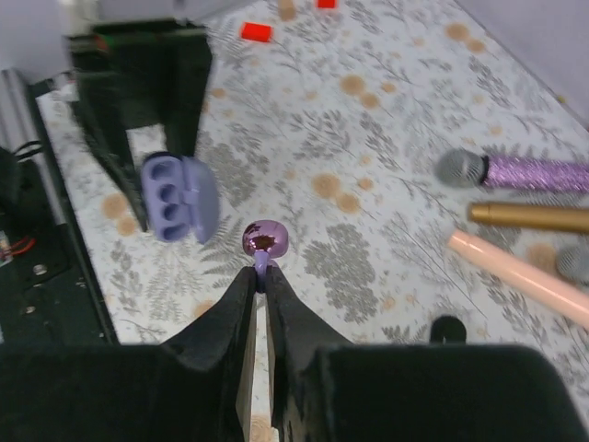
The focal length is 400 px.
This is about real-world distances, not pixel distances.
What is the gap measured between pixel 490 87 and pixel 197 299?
53.4 centimetres

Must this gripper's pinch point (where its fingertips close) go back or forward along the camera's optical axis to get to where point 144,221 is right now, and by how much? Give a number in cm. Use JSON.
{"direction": "forward", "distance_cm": 12.1}

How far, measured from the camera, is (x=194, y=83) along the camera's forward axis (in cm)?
23.5

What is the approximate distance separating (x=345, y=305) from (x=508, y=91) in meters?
0.414

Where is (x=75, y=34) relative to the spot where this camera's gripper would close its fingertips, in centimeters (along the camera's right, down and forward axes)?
(-10.8, -12.3, 6.1)

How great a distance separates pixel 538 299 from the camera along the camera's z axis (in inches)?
19.13

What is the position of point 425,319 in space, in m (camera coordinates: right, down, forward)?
(0.157, 0.119, 0.494)

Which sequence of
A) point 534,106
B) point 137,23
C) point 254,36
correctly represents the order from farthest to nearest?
point 254,36 > point 534,106 > point 137,23

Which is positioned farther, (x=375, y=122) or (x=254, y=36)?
(x=254, y=36)

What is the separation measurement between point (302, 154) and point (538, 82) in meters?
0.376

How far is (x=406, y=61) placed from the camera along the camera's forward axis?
2.129 feet

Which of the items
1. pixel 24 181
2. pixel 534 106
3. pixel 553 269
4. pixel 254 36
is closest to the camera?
pixel 553 269

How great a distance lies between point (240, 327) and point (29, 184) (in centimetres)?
61.0

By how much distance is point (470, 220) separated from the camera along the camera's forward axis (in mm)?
539

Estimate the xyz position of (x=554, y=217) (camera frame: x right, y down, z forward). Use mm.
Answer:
(316, -4, 510)

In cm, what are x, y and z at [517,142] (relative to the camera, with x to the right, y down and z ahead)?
(31.5, -11.1, 58.9)

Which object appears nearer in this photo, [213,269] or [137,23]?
[137,23]

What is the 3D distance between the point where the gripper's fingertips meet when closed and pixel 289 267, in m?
0.373

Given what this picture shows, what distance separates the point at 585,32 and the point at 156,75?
58.5cm

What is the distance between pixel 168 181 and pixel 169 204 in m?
0.020

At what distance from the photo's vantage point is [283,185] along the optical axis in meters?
0.566

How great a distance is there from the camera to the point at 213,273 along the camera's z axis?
51.7cm

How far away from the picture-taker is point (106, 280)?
20.19 inches

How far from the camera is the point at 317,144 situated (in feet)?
1.940

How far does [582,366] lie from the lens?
474 mm

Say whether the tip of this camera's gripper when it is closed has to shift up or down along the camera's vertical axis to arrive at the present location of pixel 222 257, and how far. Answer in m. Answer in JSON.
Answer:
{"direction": "down", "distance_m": 0.029}

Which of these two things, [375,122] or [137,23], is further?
[375,122]
